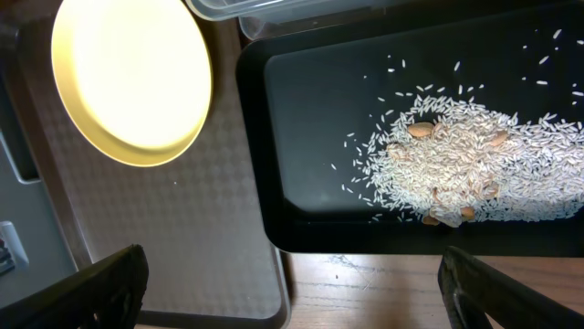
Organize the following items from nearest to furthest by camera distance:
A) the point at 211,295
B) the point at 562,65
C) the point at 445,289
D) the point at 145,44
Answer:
the point at 445,289, the point at 562,65, the point at 145,44, the point at 211,295

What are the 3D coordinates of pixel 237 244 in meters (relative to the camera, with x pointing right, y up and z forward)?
(-0.058, -0.092, 0.334)

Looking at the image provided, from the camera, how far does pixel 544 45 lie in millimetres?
212

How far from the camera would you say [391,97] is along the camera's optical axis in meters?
0.249

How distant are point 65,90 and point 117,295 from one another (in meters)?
0.330

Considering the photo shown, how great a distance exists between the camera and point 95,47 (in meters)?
0.308

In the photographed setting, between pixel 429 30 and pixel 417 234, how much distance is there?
6.79 inches

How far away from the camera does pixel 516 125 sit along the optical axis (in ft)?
0.754

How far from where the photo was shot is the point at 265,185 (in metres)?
0.286

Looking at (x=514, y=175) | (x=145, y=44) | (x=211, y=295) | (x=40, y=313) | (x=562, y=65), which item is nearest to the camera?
(x=40, y=313)

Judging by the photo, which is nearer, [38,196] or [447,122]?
[447,122]

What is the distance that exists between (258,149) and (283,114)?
40mm

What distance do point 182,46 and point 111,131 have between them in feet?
0.439

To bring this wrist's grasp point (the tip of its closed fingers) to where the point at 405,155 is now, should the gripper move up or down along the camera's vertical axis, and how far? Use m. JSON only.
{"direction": "up", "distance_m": 0.041}

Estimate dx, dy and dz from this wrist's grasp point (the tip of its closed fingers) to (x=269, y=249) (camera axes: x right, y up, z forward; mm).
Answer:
(-21, -60, 230)

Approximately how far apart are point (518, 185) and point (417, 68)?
12.8 cm

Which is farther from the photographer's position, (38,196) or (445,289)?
(38,196)

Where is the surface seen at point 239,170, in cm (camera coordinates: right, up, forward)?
(-5.1, -0.7, 30.7)

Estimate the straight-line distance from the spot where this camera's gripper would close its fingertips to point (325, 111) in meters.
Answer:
0.194

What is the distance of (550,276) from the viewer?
259 mm

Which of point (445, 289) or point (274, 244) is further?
point (274, 244)

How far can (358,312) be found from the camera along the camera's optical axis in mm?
322

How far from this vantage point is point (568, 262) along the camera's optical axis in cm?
25.2

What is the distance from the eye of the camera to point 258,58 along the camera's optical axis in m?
0.257

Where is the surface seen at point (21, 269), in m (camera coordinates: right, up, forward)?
(-0.322, -0.127, 0.353)

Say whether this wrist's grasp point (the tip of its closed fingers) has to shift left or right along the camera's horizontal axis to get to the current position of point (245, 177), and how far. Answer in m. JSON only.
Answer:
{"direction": "left", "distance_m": 0.046}

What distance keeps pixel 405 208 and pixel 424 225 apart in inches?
0.89
